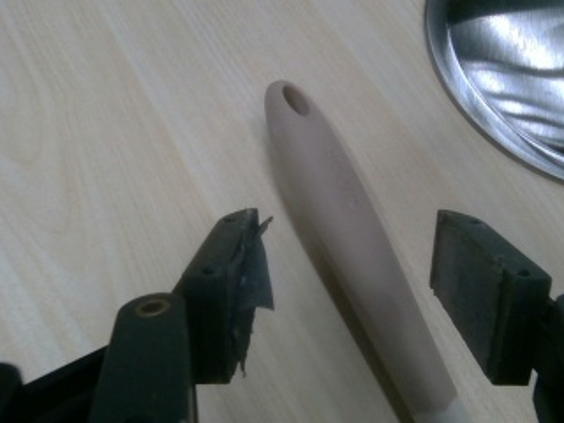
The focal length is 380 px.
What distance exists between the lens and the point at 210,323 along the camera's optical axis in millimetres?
71

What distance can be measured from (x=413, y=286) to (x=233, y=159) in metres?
0.080

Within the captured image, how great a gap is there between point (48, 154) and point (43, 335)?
0.213ft

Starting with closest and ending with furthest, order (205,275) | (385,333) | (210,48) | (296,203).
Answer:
(205,275) < (385,333) < (296,203) < (210,48)

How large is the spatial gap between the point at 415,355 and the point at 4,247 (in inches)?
5.54

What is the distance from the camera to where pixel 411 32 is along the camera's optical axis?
0.162 meters

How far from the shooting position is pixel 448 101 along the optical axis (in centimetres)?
15.2

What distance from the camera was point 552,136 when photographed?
0.142m

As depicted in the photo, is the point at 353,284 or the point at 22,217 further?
the point at 22,217

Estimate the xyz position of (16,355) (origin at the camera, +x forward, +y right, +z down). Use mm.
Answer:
(127, -84, 46)

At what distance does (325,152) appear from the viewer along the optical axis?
0.128 m

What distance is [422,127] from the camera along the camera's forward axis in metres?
0.148

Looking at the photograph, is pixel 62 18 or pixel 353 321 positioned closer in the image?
pixel 353 321

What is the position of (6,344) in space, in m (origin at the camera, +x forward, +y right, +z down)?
(0.128, -0.088, 0.043)

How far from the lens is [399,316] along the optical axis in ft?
0.376

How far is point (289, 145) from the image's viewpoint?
0.424 ft

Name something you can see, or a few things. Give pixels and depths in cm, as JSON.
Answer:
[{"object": "handle", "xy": [344, 233], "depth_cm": 12.1}]
